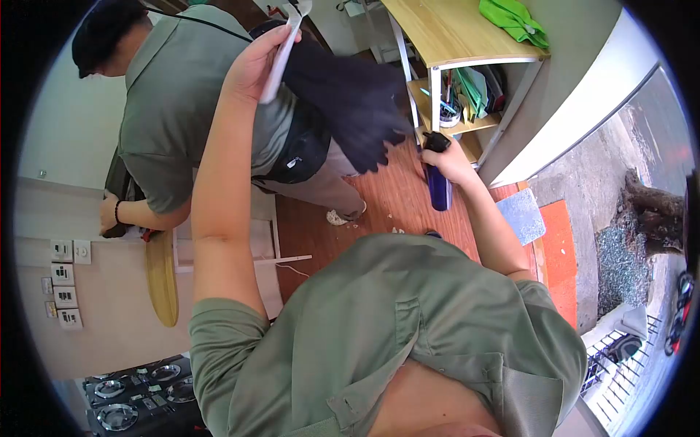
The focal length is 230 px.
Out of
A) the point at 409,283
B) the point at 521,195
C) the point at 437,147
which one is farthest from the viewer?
the point at 521,195

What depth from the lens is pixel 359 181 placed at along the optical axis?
1.34 meters

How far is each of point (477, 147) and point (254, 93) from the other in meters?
1.00

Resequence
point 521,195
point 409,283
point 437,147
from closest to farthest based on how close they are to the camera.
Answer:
point 409,283 < point 437,147 < point 521,195

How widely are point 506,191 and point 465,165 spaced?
3.347ft

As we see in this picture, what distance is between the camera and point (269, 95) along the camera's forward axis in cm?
19.2

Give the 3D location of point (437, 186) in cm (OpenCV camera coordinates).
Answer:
(15.3, -7.6, 41.4)

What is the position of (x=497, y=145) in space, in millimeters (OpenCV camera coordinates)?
(541, -314, 715)

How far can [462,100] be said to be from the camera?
1.810 ft

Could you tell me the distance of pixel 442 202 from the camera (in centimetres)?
45.4

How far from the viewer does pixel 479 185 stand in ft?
1.04

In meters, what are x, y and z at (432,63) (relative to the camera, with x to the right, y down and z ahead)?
(0.127, -0.281, 0.297)

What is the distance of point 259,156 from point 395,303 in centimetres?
46.1

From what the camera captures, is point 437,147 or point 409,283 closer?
point 409,283

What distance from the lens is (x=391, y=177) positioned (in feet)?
4.27

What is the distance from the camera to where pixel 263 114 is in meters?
0.45

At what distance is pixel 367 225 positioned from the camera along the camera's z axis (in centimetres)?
131.7

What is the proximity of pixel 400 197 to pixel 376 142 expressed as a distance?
855 mm

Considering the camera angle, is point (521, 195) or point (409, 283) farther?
point (521, 195)

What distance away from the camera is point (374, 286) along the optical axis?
247 mm

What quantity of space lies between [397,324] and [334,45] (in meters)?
1.83

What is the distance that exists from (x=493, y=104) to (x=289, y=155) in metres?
0.63

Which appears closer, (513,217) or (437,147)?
(437,147)
